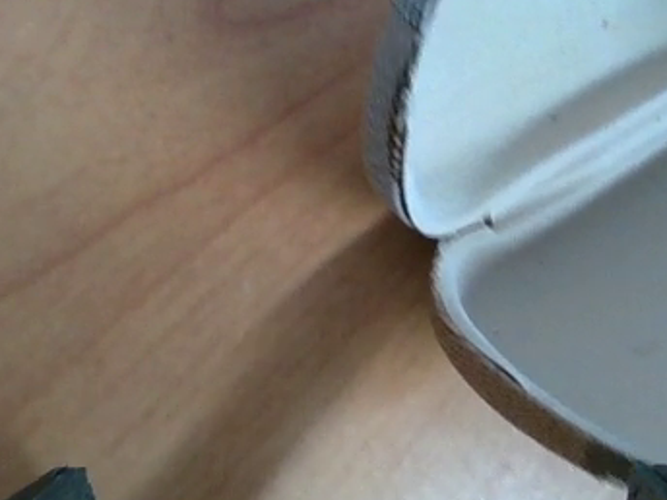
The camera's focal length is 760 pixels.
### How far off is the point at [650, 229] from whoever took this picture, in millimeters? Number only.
132

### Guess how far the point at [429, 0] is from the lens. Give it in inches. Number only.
3.6

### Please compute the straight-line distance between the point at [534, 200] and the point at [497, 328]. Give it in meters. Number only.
0.033

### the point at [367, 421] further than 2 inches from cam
yes

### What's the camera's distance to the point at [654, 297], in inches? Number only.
4.6

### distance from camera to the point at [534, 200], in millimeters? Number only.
135

